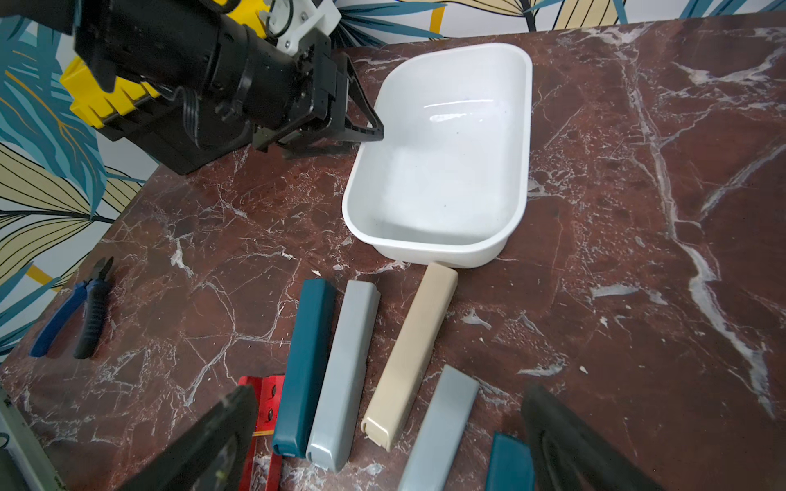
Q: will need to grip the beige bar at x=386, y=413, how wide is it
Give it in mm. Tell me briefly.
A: The beige bar at x=386, y=413 is roughly 30 millimeters across.
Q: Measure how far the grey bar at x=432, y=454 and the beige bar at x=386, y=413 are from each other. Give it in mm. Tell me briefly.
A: Straight-line distance, the grey bar at x=432, y=454 to the beige bar at x=386, y=413: 42 millimeters.
